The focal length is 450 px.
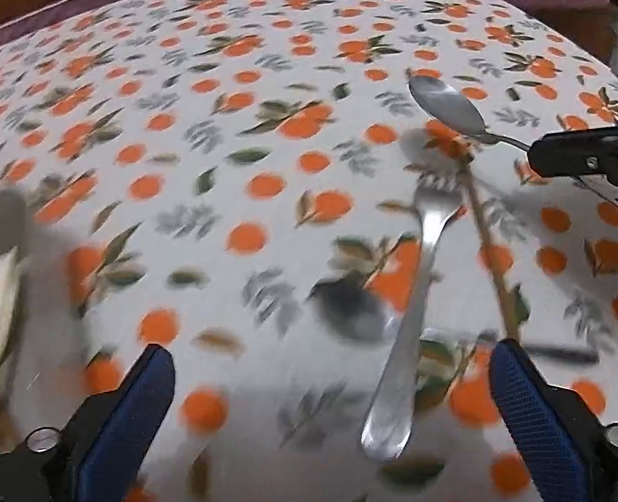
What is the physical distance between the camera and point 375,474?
161 mm

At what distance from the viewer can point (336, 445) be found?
17.0cm

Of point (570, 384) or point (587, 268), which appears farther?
point (587, 268)

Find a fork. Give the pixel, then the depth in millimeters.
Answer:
[413, 317], 205 millimeters

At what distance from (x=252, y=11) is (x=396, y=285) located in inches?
14.39

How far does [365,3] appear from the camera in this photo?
0.440m

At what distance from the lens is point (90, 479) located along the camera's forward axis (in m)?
0.068

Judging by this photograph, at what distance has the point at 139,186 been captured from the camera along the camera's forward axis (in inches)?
10.54

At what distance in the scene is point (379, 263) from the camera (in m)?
0.225

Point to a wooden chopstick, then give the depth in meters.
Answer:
(489,252), 0.225 meters

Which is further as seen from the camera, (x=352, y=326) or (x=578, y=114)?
(x=578, y=114)

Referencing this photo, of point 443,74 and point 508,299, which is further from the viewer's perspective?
point 443,74

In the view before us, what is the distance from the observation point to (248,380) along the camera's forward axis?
18.9 cm

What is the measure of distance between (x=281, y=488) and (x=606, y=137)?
197 mm

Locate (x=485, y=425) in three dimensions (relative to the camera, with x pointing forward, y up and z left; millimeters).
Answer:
(170, -76, -74)

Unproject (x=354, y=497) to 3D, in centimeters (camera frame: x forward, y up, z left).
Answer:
(15.6, -9.8, -1.7)

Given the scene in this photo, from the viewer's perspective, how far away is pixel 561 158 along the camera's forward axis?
7.13 inches

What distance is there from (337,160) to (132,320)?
15.5 cm

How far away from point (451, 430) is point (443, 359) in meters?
0.033
